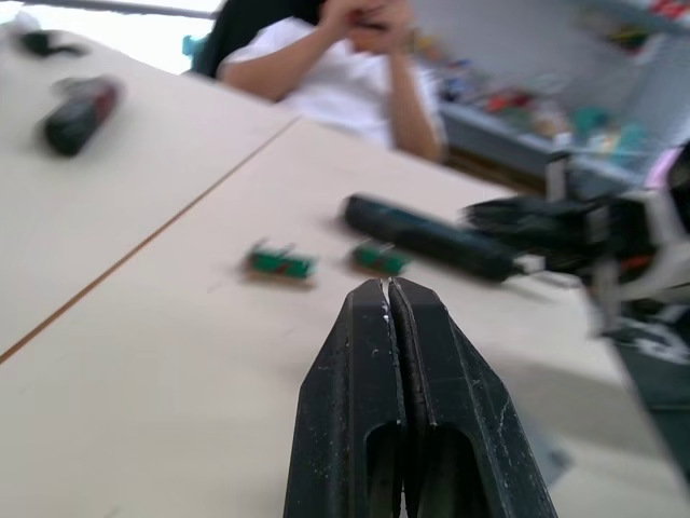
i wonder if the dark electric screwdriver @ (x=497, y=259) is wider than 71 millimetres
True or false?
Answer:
false
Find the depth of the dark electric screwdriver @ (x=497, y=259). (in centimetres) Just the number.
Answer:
38.9
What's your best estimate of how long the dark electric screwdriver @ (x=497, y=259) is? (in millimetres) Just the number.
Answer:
187
